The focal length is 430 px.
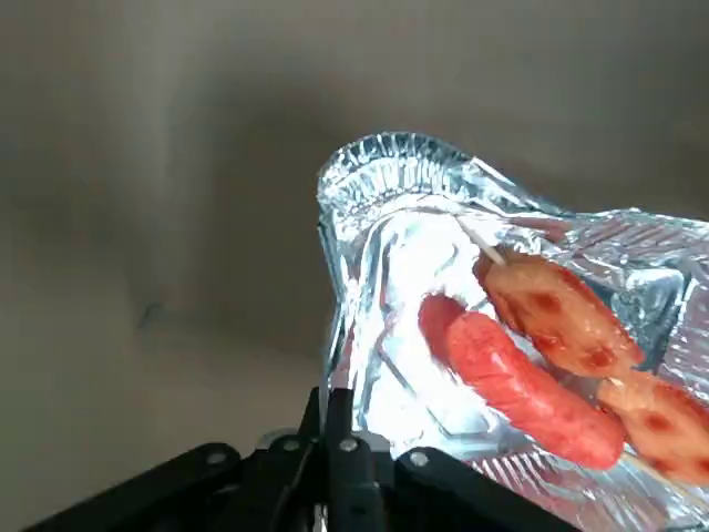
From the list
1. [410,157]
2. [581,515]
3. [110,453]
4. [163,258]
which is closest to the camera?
[410,157]

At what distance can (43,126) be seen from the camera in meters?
0.171

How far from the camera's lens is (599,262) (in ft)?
0.578

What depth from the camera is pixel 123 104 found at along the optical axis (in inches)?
6.67

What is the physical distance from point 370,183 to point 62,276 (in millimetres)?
152

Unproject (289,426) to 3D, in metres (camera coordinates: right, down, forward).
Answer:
(-0.037, 0.085, 0.235)

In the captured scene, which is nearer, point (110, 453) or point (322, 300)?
point (322, 300)

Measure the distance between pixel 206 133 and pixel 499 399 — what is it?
6.23 inches

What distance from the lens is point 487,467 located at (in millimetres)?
170

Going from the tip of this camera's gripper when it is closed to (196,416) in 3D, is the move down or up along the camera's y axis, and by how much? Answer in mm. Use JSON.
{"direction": "down", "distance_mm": 27}

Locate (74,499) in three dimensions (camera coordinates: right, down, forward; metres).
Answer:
(-0.164, 0.132, 0.248)

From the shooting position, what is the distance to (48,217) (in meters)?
0.186

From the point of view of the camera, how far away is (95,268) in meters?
0.196

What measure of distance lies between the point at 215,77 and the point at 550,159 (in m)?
0.143

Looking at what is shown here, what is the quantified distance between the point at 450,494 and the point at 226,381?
15.8cm

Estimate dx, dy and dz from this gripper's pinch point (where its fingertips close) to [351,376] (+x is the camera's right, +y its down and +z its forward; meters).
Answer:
(0.006, -0.012, 0.005)

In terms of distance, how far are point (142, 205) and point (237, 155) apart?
0.048m

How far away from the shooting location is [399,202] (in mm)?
153

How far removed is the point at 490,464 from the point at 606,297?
83 mm

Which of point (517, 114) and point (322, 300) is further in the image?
point (322, 300)

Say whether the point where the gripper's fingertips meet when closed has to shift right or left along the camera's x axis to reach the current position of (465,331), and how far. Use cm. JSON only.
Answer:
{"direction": "right", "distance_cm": 5.1}

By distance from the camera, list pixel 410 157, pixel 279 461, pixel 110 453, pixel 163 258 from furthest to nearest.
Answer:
pixel 110 453 → pixel 163 258 → pixel 410 157 → pixel 279 461

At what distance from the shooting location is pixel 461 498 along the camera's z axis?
0.089 meters

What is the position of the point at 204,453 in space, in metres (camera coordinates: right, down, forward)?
(-0.037, 0.044, 0.103)

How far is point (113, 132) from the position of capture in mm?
173

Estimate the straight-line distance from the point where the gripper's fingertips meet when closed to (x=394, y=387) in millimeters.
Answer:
28

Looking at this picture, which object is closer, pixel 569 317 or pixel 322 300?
pixel 569 317
